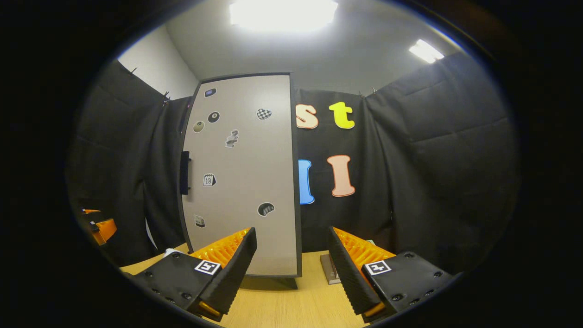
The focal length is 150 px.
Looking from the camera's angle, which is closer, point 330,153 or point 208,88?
point 208,88

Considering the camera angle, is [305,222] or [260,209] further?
[305,222]

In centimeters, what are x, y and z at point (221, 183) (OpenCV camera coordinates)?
(-19.8, 6.3, 38.4)

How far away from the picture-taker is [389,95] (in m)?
0.791

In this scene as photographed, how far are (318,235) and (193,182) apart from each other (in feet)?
2.809

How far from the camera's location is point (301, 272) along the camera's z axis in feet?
1.151

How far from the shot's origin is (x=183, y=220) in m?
0.351

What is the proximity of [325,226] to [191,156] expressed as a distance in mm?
894

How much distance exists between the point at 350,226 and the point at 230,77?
1.157 metres

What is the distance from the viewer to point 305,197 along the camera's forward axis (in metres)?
0.914

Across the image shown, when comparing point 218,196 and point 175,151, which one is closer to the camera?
point 218,196

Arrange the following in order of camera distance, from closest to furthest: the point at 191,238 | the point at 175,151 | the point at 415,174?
the point at 191,238 < the point at 415,174 < the point at 175,151

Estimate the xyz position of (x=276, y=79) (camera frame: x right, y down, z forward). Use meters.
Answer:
(-0.053, -0.343, 0.451)

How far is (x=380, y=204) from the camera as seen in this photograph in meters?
0.800

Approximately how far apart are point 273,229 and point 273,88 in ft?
1.636

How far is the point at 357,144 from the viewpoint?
992mm

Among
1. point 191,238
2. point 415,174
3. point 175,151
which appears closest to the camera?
point 191,238

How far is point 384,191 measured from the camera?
2.621ft

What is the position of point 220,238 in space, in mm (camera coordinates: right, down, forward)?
(-215, 254, 358)

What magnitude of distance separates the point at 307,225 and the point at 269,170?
0.698 metres

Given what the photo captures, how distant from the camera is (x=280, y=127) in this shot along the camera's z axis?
1.368ft

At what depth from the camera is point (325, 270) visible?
0.460m

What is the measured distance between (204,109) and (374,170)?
3.348ft
